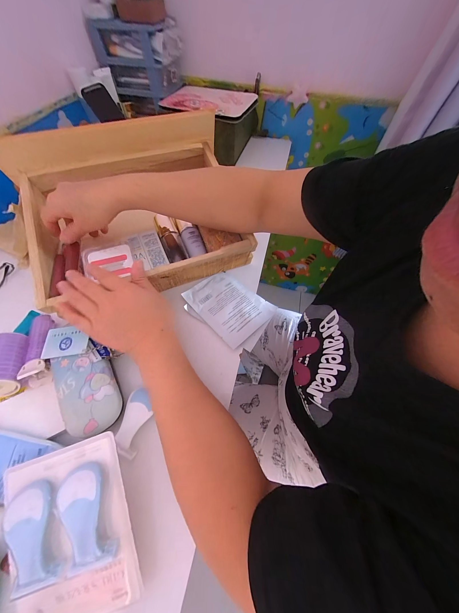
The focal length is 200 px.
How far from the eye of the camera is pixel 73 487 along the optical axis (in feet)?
0.589

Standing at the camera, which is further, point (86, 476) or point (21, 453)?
point (21, 453)

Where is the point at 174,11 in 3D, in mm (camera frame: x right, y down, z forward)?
(-180, -966, 660)

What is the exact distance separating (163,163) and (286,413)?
542 mm

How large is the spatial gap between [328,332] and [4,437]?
0.400 m

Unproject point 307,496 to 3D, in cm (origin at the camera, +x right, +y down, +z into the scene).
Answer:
(7.3, 17.6, 18.7)

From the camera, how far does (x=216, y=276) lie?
0.366 metres

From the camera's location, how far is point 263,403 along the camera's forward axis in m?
0.479

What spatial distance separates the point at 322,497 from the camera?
185 millimetres

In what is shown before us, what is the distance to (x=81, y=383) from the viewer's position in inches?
9.41

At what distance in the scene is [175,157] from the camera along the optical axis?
0.383 m

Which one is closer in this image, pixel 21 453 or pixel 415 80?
pixel 21 453

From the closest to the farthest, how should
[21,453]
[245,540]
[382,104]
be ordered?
[245,540], [21,453], [382,104]

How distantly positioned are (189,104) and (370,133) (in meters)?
0.516

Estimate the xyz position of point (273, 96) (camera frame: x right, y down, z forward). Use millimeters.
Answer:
(126, -592, 568)

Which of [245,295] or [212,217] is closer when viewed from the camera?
[212,217]

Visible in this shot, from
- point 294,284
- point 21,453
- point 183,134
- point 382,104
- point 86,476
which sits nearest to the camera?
point 86,476

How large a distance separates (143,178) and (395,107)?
0.708m

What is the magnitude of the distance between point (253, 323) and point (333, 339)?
11.5 cm

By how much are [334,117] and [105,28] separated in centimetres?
58.7

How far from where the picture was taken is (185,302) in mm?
330

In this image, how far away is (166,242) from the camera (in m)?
0.352

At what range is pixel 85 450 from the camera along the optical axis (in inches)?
7.78
